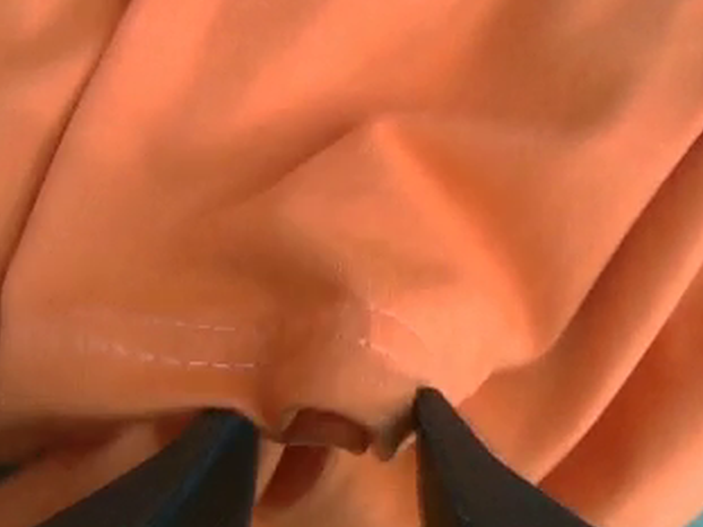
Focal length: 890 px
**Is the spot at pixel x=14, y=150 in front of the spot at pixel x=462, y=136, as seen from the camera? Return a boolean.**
true

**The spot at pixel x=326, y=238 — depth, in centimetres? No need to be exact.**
Estimated at 15cm.

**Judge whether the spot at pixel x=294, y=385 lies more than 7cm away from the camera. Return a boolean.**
true

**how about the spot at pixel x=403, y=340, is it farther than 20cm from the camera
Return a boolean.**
false

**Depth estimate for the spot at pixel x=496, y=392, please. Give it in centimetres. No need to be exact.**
Estimated at 16cm.

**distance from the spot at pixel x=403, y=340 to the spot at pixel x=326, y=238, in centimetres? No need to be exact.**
The distance is about 2cm.

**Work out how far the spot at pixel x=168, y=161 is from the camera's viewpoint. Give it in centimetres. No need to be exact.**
Somewhere near 15cm.

